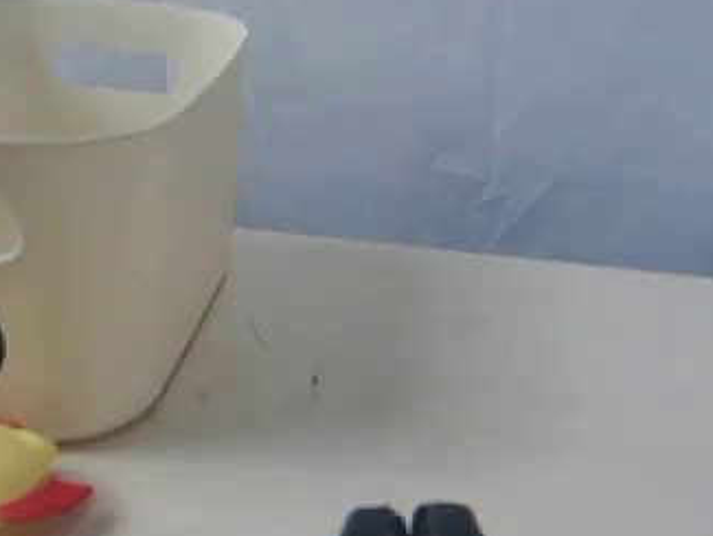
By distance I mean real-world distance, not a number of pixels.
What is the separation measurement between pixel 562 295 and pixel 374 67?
235 mm

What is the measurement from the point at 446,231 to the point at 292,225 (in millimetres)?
121

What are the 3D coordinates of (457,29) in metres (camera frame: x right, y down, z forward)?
(0.071, -0.167, 0.761)

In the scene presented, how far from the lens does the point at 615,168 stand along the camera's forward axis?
0.78m

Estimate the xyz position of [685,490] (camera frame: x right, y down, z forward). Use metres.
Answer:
(0.149, 0.101, 0.482)

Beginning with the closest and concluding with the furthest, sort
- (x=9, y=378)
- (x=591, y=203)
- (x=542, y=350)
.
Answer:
(x=9, y=378)
(x=542, y=350)
(x=591, y=203)

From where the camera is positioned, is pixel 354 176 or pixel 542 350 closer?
pixel 542 350

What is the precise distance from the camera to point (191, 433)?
50.6 cm

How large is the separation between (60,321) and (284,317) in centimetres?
17.6

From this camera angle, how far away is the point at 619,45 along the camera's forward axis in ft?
2.44

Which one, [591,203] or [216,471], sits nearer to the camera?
[216,471]

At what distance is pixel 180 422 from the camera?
51.5 cm

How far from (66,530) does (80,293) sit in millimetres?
96

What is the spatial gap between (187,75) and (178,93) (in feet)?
0.05

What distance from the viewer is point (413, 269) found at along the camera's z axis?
0.68 metres

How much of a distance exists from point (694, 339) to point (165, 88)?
35.7 centimetres

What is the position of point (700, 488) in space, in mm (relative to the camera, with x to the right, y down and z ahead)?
(156, 100, 482)

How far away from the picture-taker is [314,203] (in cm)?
83.5

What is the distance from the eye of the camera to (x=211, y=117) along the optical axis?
529 mm

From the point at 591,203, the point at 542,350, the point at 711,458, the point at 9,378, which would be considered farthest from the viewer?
the point at 591,203

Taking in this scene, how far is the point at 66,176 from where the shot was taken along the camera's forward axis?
0.43 metres

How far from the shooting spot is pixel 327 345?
0.59m

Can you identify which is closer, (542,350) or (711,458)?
(711,458)
